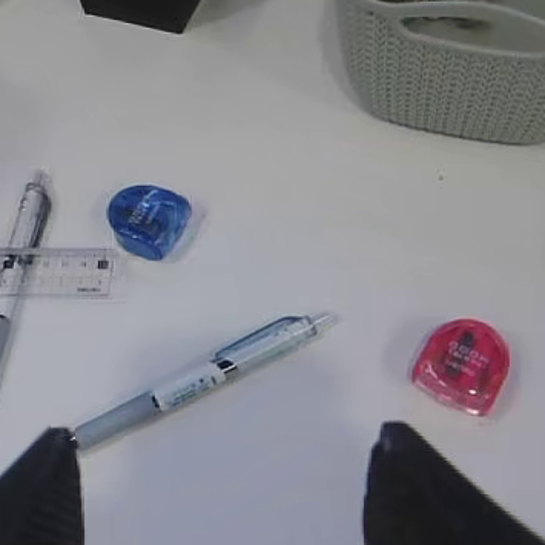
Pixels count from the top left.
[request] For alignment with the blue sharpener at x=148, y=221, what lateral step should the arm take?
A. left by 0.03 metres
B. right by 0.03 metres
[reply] A
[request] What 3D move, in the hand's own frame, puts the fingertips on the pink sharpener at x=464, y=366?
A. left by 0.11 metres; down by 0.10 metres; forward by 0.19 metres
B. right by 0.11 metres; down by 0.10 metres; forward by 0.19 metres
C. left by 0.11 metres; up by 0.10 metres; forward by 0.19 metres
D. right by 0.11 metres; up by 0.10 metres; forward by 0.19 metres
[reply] B
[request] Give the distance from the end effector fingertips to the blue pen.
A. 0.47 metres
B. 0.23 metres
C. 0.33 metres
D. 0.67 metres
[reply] B
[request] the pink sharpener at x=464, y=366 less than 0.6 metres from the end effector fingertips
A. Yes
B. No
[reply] A
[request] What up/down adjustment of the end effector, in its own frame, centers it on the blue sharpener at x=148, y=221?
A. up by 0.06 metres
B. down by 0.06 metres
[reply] B
